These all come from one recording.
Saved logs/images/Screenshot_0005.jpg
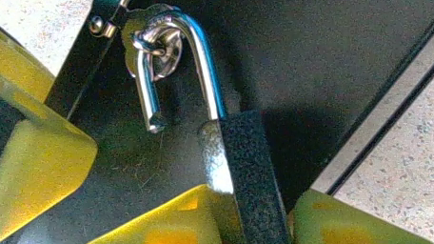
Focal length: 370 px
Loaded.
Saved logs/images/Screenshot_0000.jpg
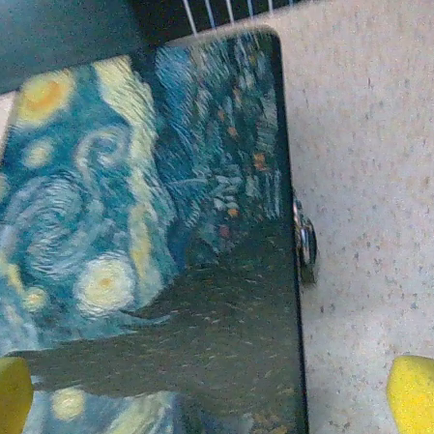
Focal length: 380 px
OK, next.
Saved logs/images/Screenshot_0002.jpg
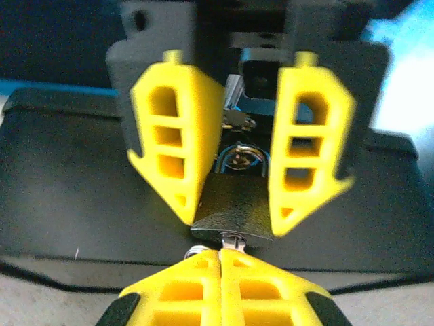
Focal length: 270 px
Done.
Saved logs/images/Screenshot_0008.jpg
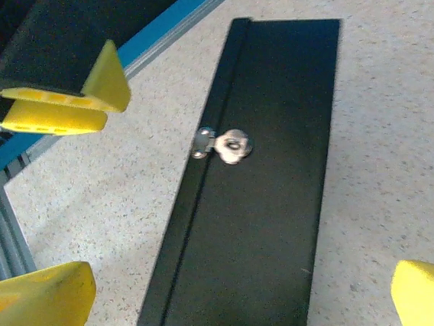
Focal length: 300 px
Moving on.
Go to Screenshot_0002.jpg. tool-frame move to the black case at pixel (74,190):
2.6 inches left, 0.4 inches up and 1.3 inches forward.
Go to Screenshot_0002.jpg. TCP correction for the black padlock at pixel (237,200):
0.2 inches right and 0.6 inches up.
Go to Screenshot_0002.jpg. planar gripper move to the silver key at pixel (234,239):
0.2 inches right and 0.1 inches up.
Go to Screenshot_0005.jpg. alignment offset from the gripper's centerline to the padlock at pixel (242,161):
0.1 inches left and 1.0 inches up.
